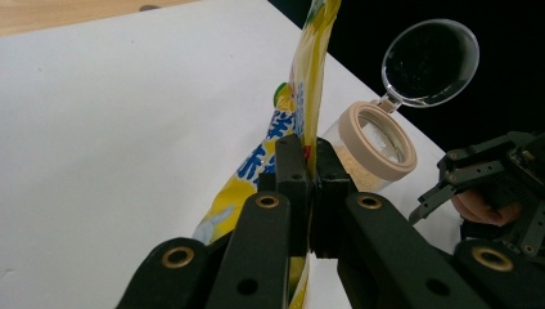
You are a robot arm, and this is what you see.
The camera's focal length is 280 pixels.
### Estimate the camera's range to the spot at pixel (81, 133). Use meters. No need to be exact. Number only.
0.21

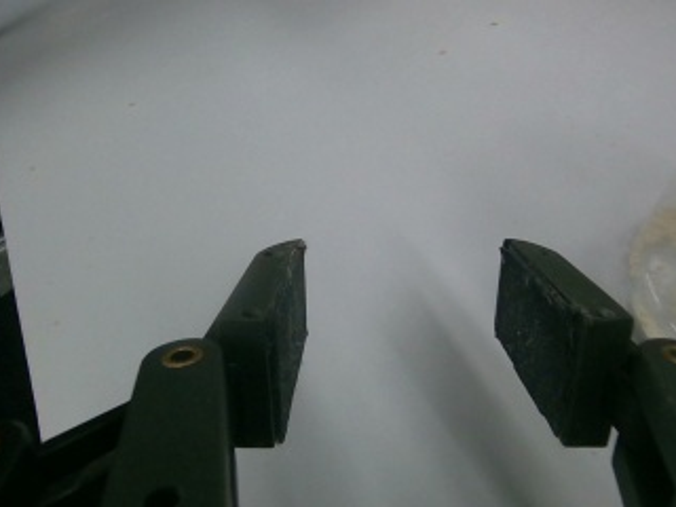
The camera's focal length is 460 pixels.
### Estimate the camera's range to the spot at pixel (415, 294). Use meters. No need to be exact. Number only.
0.15

